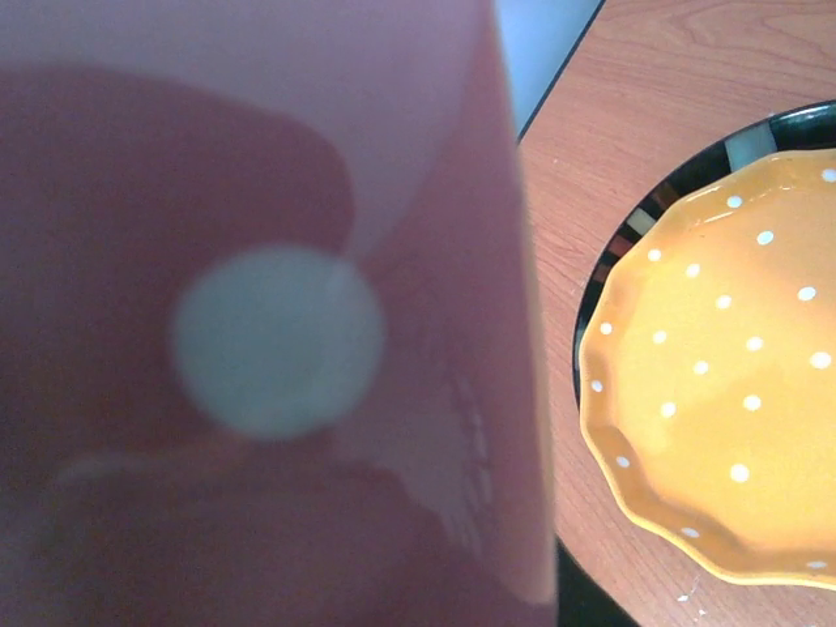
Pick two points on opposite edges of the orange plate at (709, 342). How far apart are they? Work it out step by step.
Physical size ≈ 18.9 cm
Edge pixels: (707, 188), (707, 570)
Apparent size = 570 - 188 = 382 px
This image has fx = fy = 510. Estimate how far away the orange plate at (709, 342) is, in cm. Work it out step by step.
Distance = focal length · physical size / apparent size = 510 · 18.9 / 382 = 25.2 cm
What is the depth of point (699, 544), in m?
0.217
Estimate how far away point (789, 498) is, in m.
0.208
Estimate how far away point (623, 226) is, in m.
0.328
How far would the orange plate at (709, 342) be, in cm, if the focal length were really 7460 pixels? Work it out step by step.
Distance = focal length · physical size / apparent size = 7460 · 18.9 / 382 = 369.1 cm
